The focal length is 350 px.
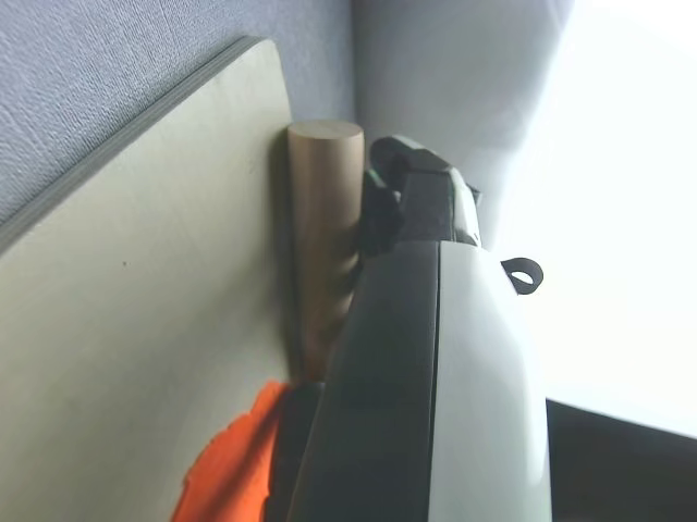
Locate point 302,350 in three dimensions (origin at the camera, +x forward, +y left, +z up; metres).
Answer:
(0.167, 0.035, -0.036)

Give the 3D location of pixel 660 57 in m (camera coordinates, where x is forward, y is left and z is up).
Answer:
(0.165, -0.139, 0.106)

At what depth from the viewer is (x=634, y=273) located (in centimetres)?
27.7

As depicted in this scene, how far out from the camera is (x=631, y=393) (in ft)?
1.35

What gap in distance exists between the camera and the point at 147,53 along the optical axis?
74 millimetres

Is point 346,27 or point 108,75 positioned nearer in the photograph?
point 108,75

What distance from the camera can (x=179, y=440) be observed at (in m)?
0.10

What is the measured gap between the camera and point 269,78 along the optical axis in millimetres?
108

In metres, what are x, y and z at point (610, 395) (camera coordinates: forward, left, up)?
(0.426, -0.288, -0.150)

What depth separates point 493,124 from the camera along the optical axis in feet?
0.66

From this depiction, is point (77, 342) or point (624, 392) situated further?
point (624, 392)

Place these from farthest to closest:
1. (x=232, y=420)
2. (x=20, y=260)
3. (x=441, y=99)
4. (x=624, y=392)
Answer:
(x=624, y=392)
(x=441, y=99)
(x=232, y=420)
(x=20, y=260)

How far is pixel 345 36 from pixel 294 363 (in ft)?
0.53

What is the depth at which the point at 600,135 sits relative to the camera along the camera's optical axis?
200 mm

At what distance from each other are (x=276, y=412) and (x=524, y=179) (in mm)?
202

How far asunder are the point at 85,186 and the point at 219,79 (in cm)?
4.5

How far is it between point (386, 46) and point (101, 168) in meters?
0.16

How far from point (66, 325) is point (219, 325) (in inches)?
1.88

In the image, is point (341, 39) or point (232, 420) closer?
point (232, 420)

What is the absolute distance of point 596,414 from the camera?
0.47 m

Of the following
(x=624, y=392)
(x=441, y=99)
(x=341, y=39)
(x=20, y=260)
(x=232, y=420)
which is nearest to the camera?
(x=20, y=260)

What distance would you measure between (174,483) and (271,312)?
0.06 m

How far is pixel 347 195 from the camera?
11.4 centimetres
